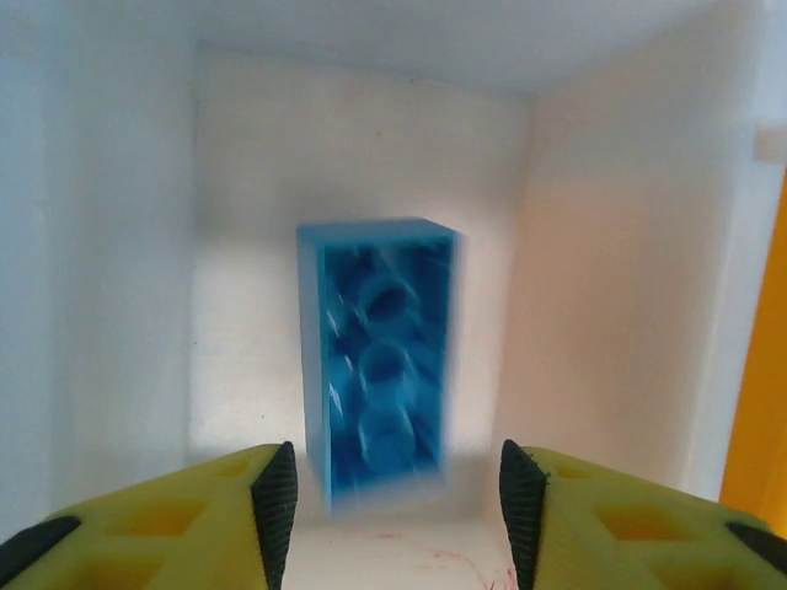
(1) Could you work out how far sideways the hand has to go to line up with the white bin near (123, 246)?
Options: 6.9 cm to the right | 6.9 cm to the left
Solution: 6.9 cm to the left
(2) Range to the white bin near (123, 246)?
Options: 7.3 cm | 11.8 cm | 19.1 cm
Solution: 11.8 cm
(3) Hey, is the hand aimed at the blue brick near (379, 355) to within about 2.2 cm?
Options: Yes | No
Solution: Yes
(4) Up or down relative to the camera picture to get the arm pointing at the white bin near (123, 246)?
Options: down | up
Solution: up
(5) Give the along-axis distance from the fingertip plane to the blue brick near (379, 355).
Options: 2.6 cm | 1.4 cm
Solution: 2.6 cm
